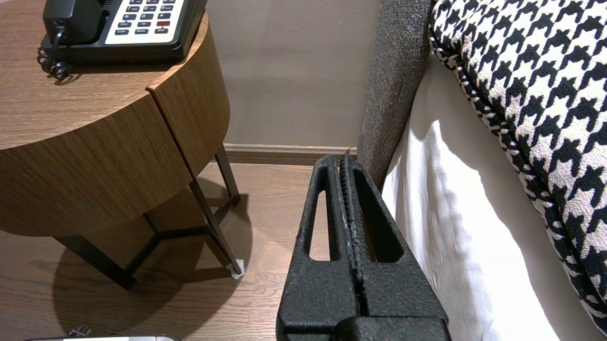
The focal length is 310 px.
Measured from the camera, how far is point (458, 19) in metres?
0.290

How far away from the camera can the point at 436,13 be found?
325 millimetres
